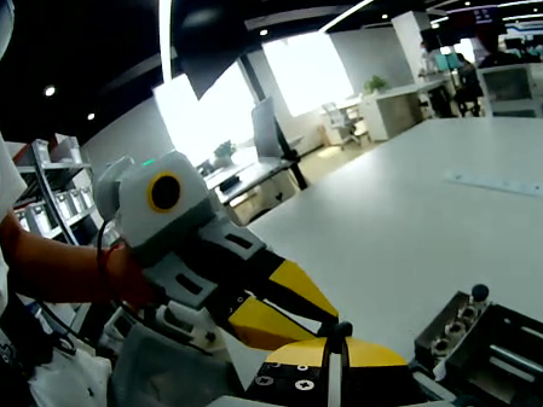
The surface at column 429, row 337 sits 7.3in from the camera.
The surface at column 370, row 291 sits 13.4in from the camera.
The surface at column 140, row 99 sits 149.9in from the camera.
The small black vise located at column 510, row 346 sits 5.0in from the camera.
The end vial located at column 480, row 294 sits 6.7in from the camera.
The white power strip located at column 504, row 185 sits 14.3in from the camera.
